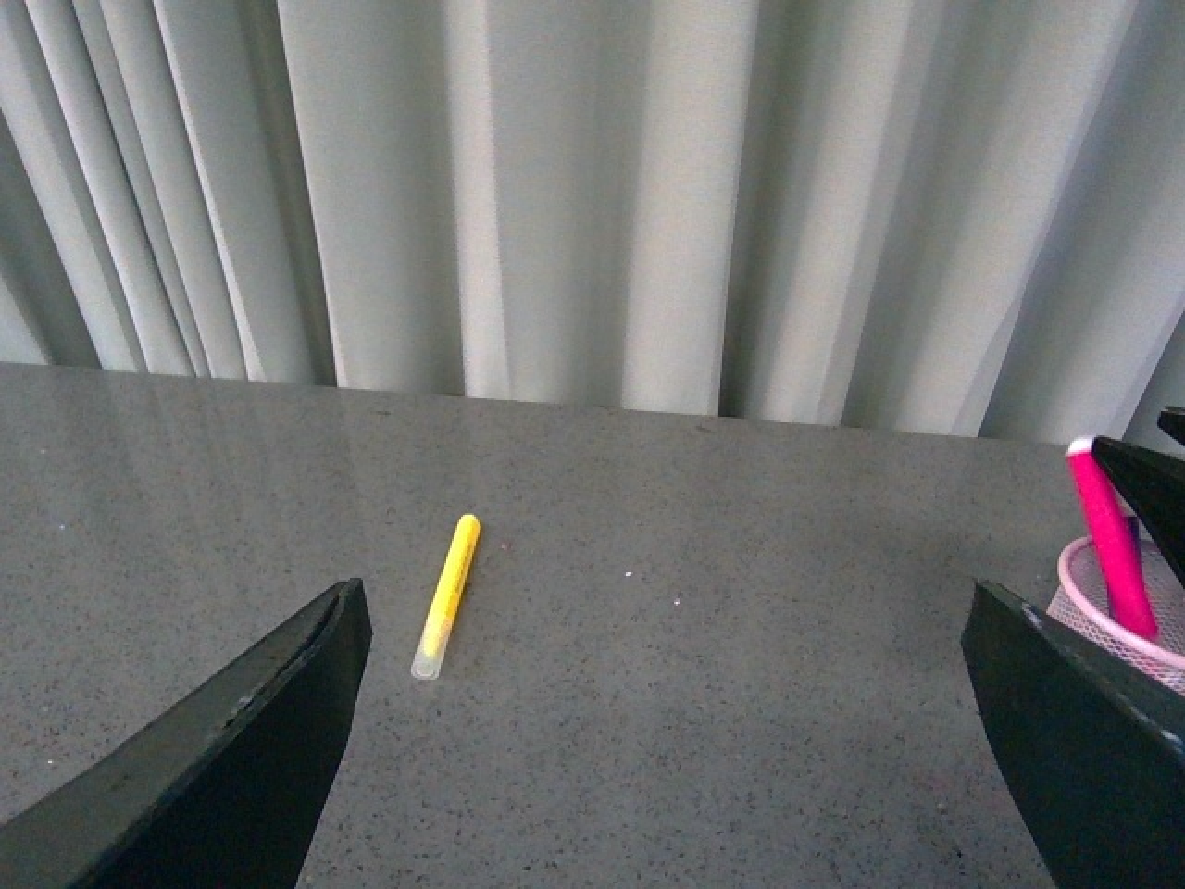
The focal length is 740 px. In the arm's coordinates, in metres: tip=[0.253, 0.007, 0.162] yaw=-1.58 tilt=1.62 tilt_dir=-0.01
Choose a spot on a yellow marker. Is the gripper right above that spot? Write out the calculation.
Yellow marker: pixel (426, 667)
Where the gripper would land: below the image
Gap right in the image ≈ -0.094 m
Gap up in the image ≈ 0.229 m
Image right, in the arm's axes = (cos(yaw), sin(yaw)) = (cos(-1.58), sin(-1.58)) = (-0.009, -1.000)
Image up, in the arm's axes = (-sin(yaw), cos(yaw)) = (1.000, -0.009)
Move = gap right · image right + gap up · image up = -0.094 · (-0.009, -1.000) + 0.229 · (1.000, -0.009) = (0.230, 0.092) m
Goal = tip + move = (0.253, 0.007) + (0.230, 0.092) = (0.483, 0.099) m
Length of the move = √(0.230² + 0.092²) = 0.248 m
Lined up (within 0.02 m)? 0.248 ≥ 0.02, so no
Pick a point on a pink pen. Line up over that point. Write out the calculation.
Pink pen: pixel (1108, 526)
Where the gripper would land: below the image
Gap right in the image ≈ 0.236 m
Gap up in the image ≈ 0.209 m
Image right, in the arm's axes = (cos(yaw), sin(yaw)) = (cos(-1.58), sin(-1.58)) = (-0.009, -1.000)
Image up, in the arm's axes = (-sin(yaw), cos(yaw)) = (1.000, -0.009)
Move = gap right · image right + gap up · image up = 0.236 · (-0.009, -1.000) + 0.209 · (1.000, -0.009) = (0.207, -0.238) m
Goal = tip + move = (0.253, 0.007) + (0.207, -0.238) = (0.460, -0.231) m
Length of the move = √(0.207² + (-0.238)²) = 0.315 m
Lined up already (within 0.02 m)? 0.315 ≥ 0.02, so no
